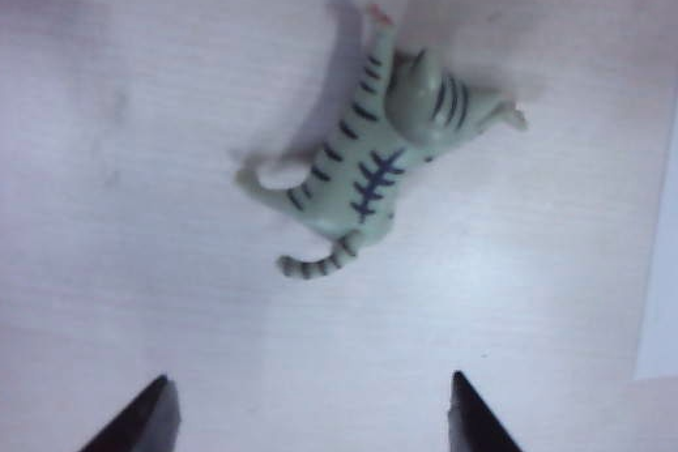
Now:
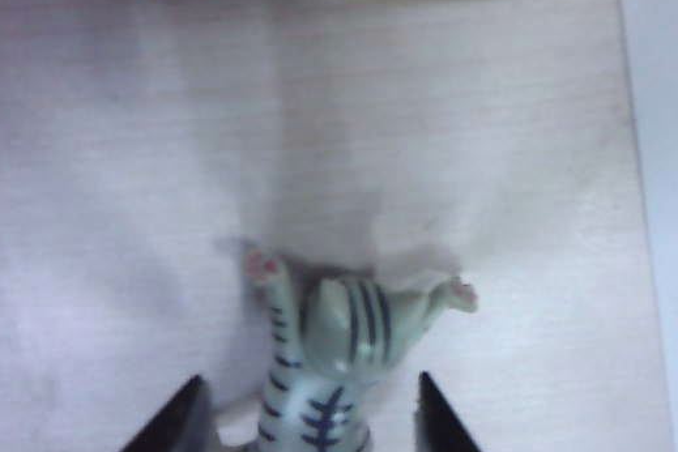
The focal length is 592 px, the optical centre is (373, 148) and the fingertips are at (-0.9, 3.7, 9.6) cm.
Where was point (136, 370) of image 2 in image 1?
[205, 103]
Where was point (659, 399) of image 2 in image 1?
[645, 233]
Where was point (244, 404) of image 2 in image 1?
[292, 161]
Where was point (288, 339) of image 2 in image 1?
[375, 90]
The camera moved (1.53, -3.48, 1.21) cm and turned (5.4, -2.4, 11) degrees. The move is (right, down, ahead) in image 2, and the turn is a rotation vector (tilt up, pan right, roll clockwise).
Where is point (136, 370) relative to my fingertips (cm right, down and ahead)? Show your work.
Match in image 1: (205, 103)
Lens distortion: small
With the camera's turn undone = (205, 103) rotated by (-5.4, 2.4, -11) degrees = (231, 189)
Shift in y = 189 − 370 = -181 px
Pixels from centre = 189 − 148 = 41 px
Depth = (focal length × move down − pixels from centre × move ahead) ÷ shift = (592 × (-3.48) − 41 × 1.21) ÷ (-181) = (-2060.16 − 49.61) ÷ (-181) = -2109.77 ÷ (-181) = 11.7 cm
Right of the camera = (x − centre x) × depth ÷ focal length = (136 − 373) × 11.7 ÷ 592 = -4.7 cm
Down from the camera = (y − centre y) × depth ÷ focal length = (370 − 148) × 11.7 ÷ 592 = 4.4 cm
From the fingertips = (right, down, depth) − fingertips = (-4.7, 4.4, 11.7) − (-0.9, 3.7, 9.6) = (-3.8, 0.7, 2.1) cm
If I closed now, would that point be between the fingertips? maybe
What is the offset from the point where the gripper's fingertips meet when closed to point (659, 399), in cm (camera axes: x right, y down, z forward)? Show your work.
Match in image 1: (645, 233)
Lens distortion: small
With the camera's turn undone = (645, 233) rotated by (-5.4, 2.4, -11) degrees = (697, 235)
Shift in y = 235 − 399 = -164 px
Pixels from centre = 235 − 148 = 87 px
Depth = (focal length × move down − pixels from centre × move ahead) ÷ shift = (592 × (-3.48) − 87 × 1.21) ÷ (-164) = (-2060.16 − 105.27) ÷ (-164) = -2165.43 ÷ (-164) = 13.2 cm
Right of the camera = (x − centre x) × depth ÷ focal length = (659 − 373) × 13.2 ÷ 592 = 6.4 cm
Down from the camera = (y − centre y) × depth ÷ focal length = (399 − 148) × 13.2 ÷ 592 = 5.6 cm
From the fingertips = (right, down, depth) − fingertips = (6.4, 5.6, 13.2) − (-0.9, 3.7, 9.6) = (7.3, 1.9, 3.6) cm
If I closed now, would that point be between the fingertips? no
